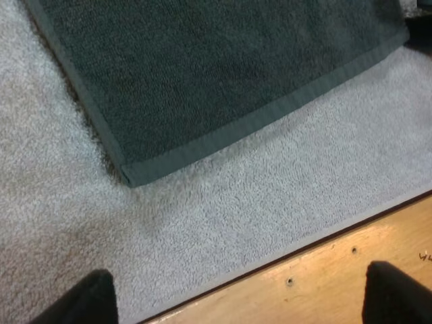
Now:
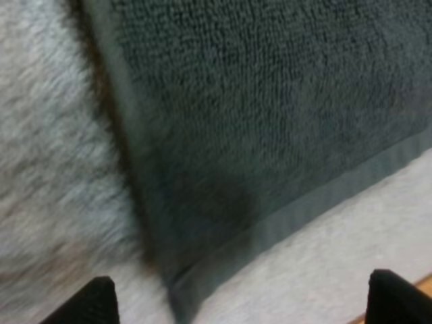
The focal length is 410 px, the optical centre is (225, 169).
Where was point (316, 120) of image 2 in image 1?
[201, 86]
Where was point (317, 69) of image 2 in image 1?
[189, 59]
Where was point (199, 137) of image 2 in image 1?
[124, 98]
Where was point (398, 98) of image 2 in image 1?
[264, 70]
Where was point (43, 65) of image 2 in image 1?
[40, 71]
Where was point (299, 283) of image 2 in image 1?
[236, 197]
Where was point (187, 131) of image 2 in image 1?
[116, 95]
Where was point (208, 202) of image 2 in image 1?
[142, 135]
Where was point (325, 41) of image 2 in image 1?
[188, 44]
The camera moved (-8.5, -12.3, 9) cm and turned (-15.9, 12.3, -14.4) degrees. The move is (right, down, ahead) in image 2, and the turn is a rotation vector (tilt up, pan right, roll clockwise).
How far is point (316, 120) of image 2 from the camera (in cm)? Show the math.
Match in image 1: (201, 86)
Lens distortion: small
Without the rotation = (201, 86) rotated by (15.9, -12.3, 14.4) degrees = (144, -63)
Shift in y = -63 - 120 = -183 px
Pixels from centre = -63 - 169 = -232 px
Depth = (focal length * move down - pixels from centre * move ahead) / shift = (410 * (-12.3) - (-232) * 9) / (-183) = (-5043 - (-2088)) / (-183) = -2955 / (-183) = 16.1 cm
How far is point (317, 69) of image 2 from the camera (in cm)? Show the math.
Match in image 1: (189, 59)
Lens distortion: small
Without the rotation = (189, 59) rotated by (15.9, -12.3, 14.4) degrees = (137, -102)
Shift in x = 137 - 317 = -180 px
Pixels from centre = 137 - 225 = -88 px
Depth = (focal length * move right - pixels from centre * move ahead) / shift = (410 * (-8.5) - (-88) * 9) / (-180) = (-3485 - (-792)) / (-180) = -2693 / (-180) = 15.0 cm
